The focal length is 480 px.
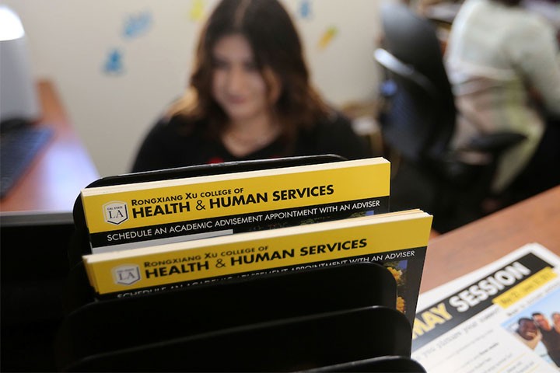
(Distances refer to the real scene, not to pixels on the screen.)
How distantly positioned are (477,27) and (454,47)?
0.48 ft

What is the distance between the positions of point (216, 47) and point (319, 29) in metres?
1.34

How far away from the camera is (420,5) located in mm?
2574

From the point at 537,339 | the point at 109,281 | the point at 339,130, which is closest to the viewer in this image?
the point at 109,281

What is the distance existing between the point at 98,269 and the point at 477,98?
169cm

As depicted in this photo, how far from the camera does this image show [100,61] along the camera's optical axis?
2.03 m

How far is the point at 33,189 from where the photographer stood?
123 cm

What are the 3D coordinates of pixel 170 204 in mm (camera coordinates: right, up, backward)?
(-92, -15, -404)

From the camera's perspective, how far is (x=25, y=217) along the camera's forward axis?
1.74ft

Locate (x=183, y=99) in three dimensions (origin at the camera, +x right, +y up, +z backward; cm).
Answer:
(-28, 25, -140)

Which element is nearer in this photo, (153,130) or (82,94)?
(153,130)

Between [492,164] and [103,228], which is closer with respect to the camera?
[103,228]

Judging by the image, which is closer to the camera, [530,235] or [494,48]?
[530,235]

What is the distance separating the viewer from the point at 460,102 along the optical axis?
1838 millimetres

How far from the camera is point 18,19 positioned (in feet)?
5.13

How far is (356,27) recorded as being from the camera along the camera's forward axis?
2568mm

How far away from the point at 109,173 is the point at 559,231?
2026 mm

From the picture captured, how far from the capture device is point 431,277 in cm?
73

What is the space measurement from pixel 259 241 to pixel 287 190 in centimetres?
5

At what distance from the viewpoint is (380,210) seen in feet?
1.49

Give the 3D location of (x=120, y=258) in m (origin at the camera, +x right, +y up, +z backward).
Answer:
(-0.12, -0.06, -0.37)

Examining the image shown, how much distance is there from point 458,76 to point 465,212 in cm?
68

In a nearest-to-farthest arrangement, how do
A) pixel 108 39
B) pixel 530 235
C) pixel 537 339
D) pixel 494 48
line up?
pixel 537 339 → pixel 530 235 → pixel 494 48 → pixel 108 39
